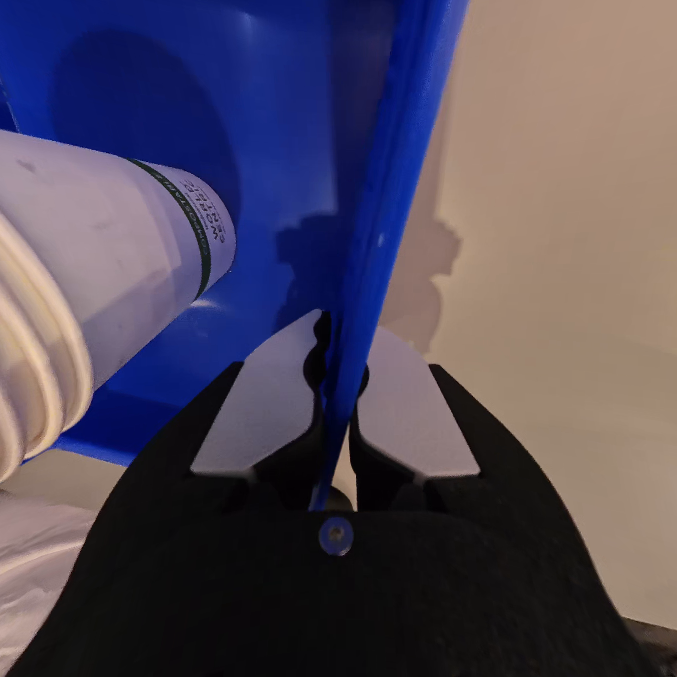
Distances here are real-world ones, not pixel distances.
The estimated distance from the point at (576, 232) to the point at (61, 18) is 0.248 metres.
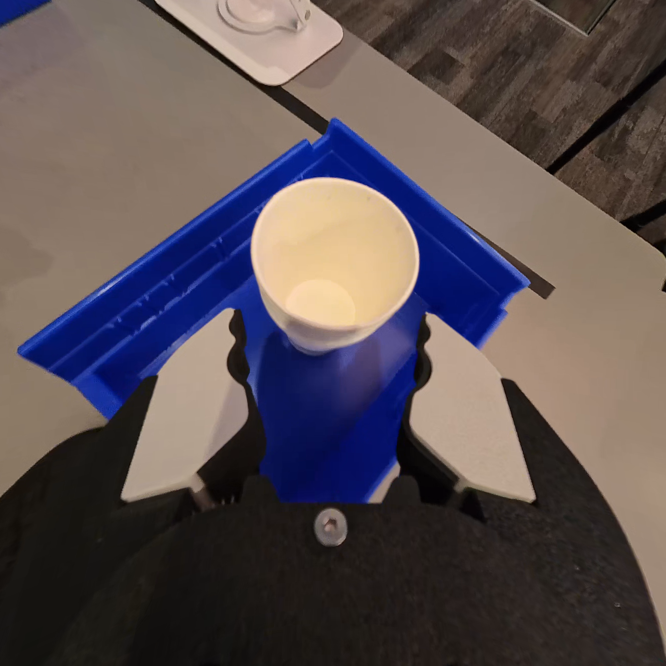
The estimated distance from the point at (431, 501) to the blue bin at (144, 317) is 0.233 metres.
